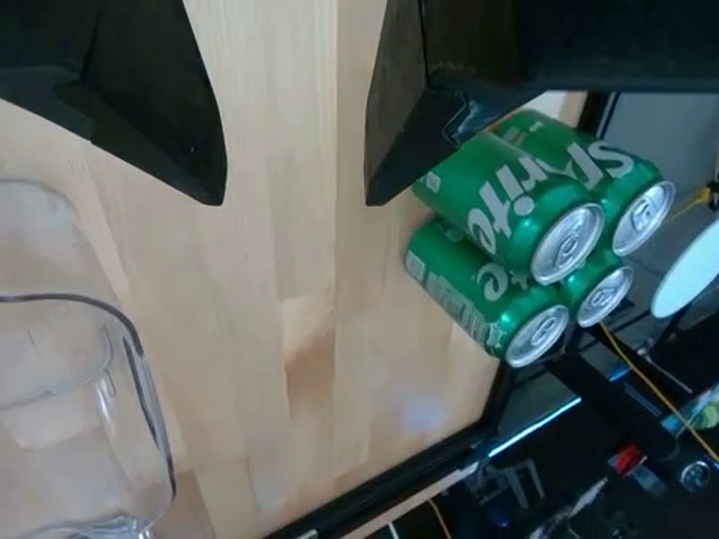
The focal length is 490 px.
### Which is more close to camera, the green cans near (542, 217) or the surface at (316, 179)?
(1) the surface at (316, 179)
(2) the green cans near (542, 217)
(2) the green cans near (542, 217)

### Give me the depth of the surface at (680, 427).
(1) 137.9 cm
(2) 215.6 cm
(2) 215.6 cm

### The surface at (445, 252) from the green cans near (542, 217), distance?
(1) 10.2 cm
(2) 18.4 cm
(1) 10.2 cm

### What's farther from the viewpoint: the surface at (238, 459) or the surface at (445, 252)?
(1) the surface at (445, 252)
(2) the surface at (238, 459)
(2) the surface at (238, 459)

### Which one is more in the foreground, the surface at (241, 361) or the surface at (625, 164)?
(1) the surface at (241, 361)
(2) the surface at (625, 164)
(2) the surface at (625, 164)

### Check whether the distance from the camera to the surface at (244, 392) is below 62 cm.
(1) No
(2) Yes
(2) Yes

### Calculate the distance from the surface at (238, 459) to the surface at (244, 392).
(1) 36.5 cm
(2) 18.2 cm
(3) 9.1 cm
(3) 9.1 cm

